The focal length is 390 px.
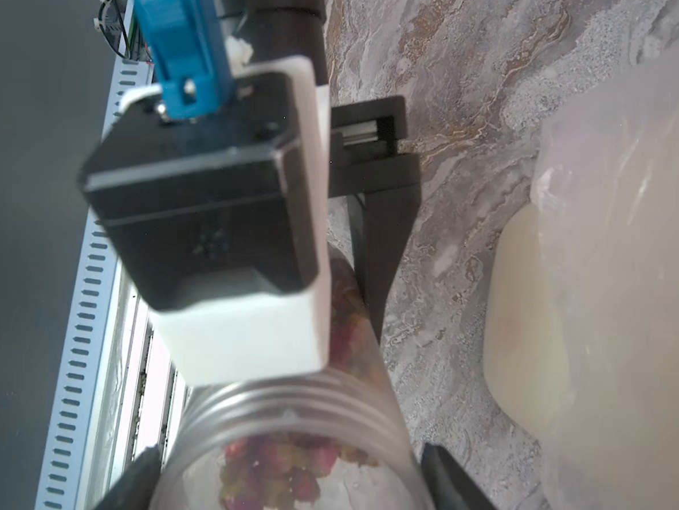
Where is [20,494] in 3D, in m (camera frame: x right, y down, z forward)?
(-0.306, 0.215, 0.333)

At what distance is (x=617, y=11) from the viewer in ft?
1.331

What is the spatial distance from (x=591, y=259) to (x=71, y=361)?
417 millimetres

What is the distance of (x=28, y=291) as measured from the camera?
13.95 inches

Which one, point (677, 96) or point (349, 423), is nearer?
point (349, 423)

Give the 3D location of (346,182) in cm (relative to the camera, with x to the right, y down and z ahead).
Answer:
(0.2, -2.3, 13.1)

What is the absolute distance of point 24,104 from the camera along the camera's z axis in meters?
0.376

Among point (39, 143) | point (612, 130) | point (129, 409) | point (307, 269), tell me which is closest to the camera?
point (307, 269)

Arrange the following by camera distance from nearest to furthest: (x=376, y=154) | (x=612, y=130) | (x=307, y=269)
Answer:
(x=307, y=269) < (x=376, y=154) < (x=612, y=130)

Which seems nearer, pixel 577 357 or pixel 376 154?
pixel 376 154

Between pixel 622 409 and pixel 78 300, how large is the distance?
415mm

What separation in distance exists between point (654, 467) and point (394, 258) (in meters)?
0.100

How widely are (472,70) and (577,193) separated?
0.253m

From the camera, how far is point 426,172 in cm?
38.2

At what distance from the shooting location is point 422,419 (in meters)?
0.356

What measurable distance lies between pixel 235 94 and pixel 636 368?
0.525 feet

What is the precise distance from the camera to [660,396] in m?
0.141

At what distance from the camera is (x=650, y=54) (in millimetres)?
401

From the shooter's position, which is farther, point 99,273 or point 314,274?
point 99,273

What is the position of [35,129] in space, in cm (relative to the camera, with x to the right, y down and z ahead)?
(-32.8, -12.6, 37.4)

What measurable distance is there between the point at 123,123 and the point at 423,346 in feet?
1.112

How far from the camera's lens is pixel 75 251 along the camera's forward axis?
0.361 metres

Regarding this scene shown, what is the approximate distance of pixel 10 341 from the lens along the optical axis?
34.8cm
